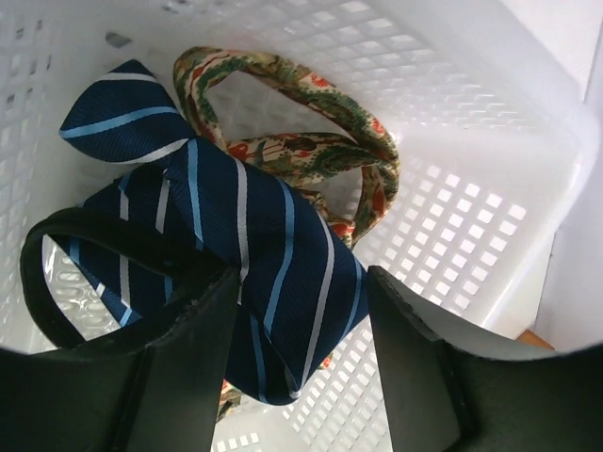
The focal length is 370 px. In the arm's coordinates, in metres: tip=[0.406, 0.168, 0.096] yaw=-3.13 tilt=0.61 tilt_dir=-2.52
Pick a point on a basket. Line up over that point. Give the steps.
Basket: at (491, 126)
Going straight down, the gripper lands at: (297, 265)
Offset right in the image: about 0.121 m
Offset up in the image: about 0.035 m
Image right, in the arm's axes = (cos(yaw), sin(yaw)) = (cos(-3.13), sin(-3.13)) = (-1.000, -0.012)
Image up, in the arm's axes = (-sin(yaw), cos(yaw)) = (0.012, -1.000)
Move = offset right * image right + offset up * image up = 0.121 * (-1.000, -0.012) + 0.035 * (0.012, -1.000) = (-0.121, -0.036) m
Goal = tip + move = (0.406, 0.168) + (-0.121, -0.036) = (0.285, 0.132) m
Length of the move = sqrt((-0.121)^2 + (-0.036)^2) = 0.126 m
Already lined up (within 0.02 m)? 0.126 >= 0.02, so no
